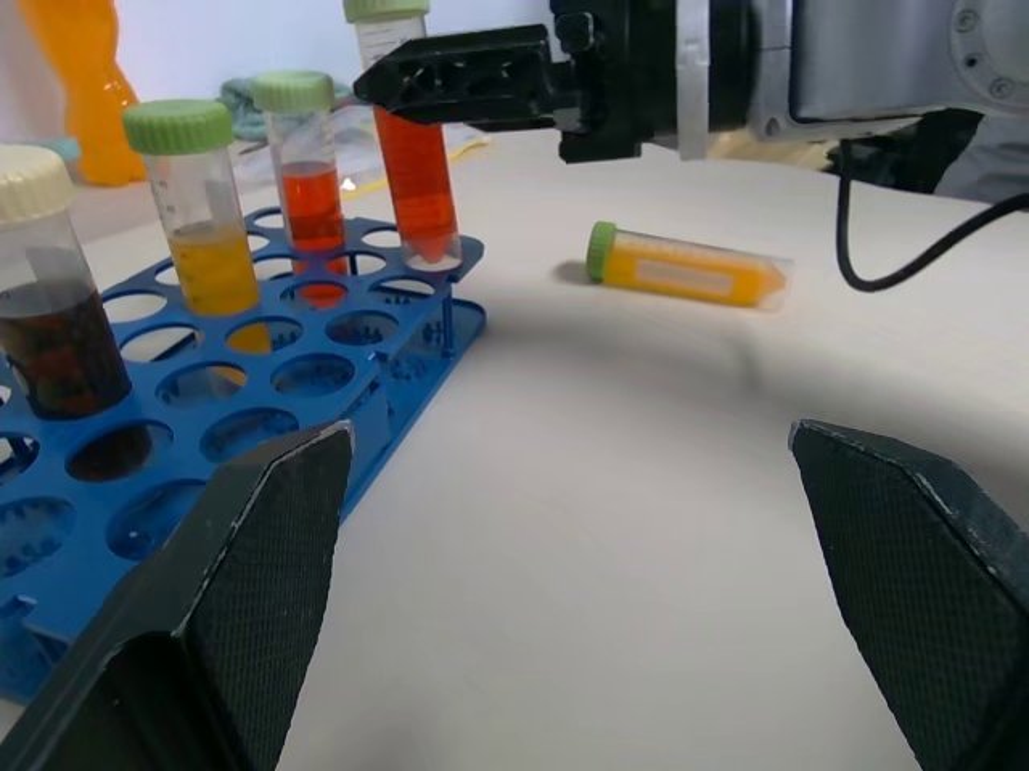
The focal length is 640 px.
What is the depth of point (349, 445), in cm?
10.1
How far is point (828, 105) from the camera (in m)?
0.207
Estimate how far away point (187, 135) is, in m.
0.215
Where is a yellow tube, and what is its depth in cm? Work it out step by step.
Pixel: (634, 261)
Endpoints: (588, 249), (783, 291)
Span in pixels = √((783 - 588)² + (291 - 249)²) = 199 px
True span ≈ 11.8 cm
Distance from the camera = focal length · true span / span in pixels = 640 · 11.8 / 199 = 37.9 cm
